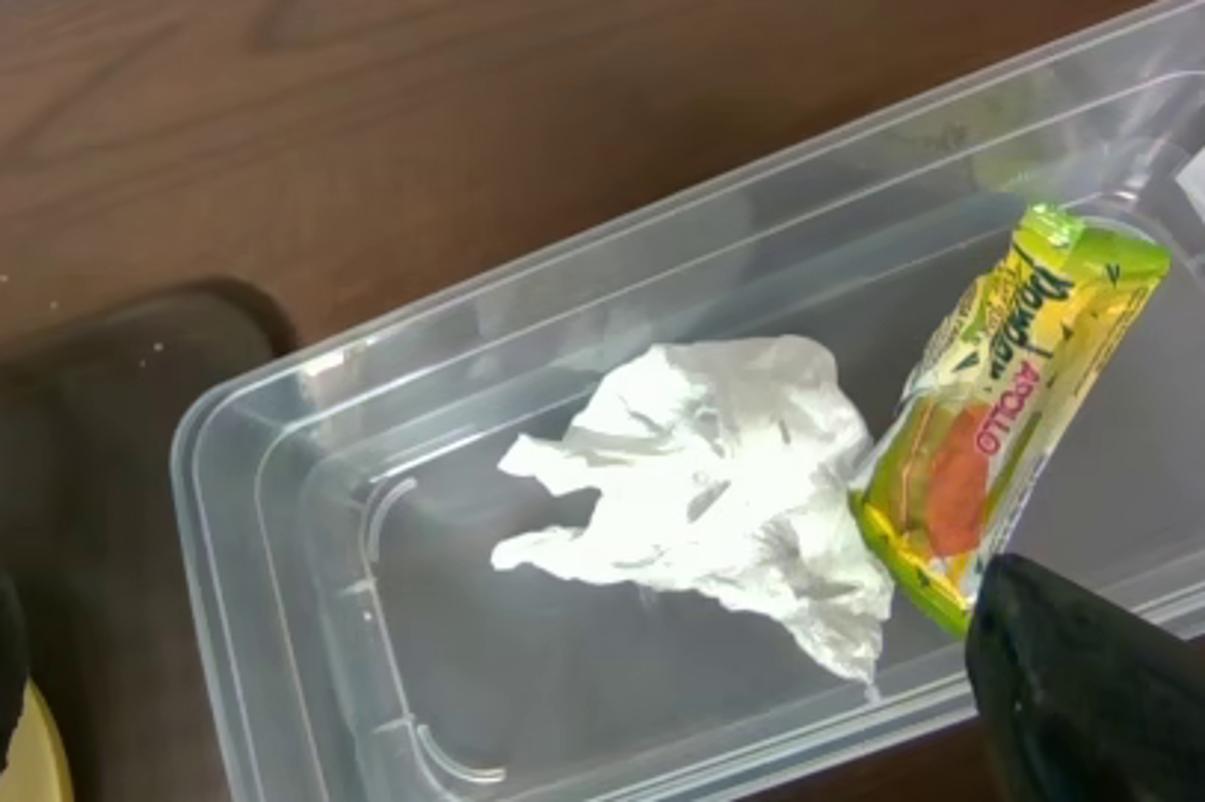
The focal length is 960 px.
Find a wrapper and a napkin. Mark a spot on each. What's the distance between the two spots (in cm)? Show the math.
Wrapper: pixel (1008, 406), depth ≈ 28.3 cm
Napkin: pixel (706, 492), depth ≈ 29.0 cm
Offset in the image plane ≈ 9.2 cm
Depth offset = 29.0 − 28.3 = 0.7 cm
Total distance = √(offset in the image plane² + depth offset²) = √(9.2² + 0.7²) = 9.2 cm
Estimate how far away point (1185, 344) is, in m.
0.297
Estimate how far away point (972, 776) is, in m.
0.269
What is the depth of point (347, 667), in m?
0.320
